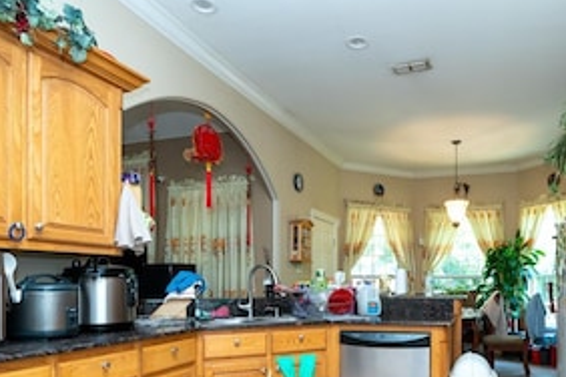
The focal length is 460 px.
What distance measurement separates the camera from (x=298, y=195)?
17.1ft

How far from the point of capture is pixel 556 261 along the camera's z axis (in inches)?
160

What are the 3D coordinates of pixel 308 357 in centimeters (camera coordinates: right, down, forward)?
(17, 104, 268)

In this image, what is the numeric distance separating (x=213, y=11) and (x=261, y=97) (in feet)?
4.22

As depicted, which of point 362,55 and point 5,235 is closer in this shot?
point 5,235

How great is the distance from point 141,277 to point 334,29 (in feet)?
7.55

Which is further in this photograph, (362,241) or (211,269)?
(362,241)

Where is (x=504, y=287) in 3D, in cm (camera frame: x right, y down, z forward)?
(285, 126, 531)

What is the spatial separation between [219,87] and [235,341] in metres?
2.15

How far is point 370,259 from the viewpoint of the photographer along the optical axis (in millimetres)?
6669

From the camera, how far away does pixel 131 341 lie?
2.11m

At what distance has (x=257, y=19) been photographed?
3348 mm

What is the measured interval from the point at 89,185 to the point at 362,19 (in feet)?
6.45

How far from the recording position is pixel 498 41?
130 inches

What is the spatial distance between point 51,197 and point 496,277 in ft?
16.4

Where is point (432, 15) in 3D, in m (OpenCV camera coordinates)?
(1.00, -1.07, 3.08)

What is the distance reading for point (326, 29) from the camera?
3.40 m

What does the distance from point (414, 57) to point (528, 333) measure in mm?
3438

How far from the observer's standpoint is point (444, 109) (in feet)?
15.1

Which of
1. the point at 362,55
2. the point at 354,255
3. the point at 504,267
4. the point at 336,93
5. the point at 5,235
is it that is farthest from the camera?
the point at 354,255

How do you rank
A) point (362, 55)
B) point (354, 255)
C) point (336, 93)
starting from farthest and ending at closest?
point (354, 255), point (336, 93), point (362, 55)

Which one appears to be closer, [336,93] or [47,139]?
[47,139]

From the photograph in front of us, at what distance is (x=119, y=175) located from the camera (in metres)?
2.60
